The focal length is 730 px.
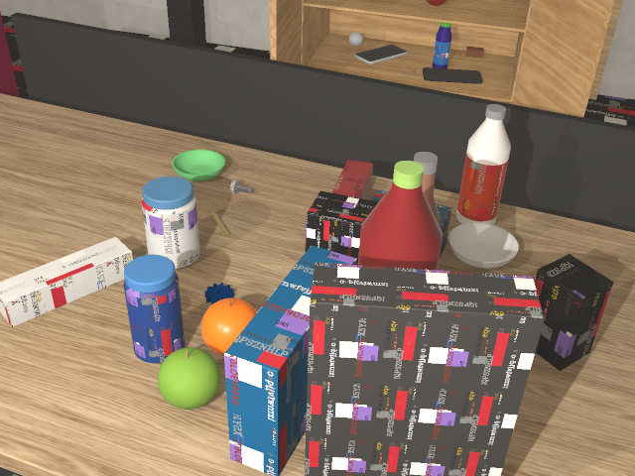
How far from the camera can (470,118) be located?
1.383 meters

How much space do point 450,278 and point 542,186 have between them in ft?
2.752

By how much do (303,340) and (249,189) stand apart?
54.5cm

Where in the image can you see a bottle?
(484, 170)

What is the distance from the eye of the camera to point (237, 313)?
0.908 meters

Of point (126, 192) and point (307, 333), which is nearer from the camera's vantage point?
point (307, 333)

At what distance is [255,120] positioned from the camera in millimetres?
1565

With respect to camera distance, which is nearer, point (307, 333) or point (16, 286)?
point (307, 333)

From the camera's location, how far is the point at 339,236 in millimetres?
945

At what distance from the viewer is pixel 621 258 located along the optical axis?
1143 millimetres

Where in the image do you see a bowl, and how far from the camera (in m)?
(198,165), 1.332 m

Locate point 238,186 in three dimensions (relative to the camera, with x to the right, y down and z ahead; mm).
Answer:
(-135, -88, 1254)

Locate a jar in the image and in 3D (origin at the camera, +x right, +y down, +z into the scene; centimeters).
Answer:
(154, 307), at (-19.3, 8.3, 86.9)

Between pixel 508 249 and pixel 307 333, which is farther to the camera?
pixel 508 249

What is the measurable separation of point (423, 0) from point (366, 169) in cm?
82.7

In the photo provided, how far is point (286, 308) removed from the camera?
773 millimetres

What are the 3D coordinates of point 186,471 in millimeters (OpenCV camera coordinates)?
(-143, 255, 798)

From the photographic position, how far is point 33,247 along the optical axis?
3.678 ft

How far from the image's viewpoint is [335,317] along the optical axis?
61.7cm

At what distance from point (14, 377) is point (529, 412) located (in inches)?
24.86
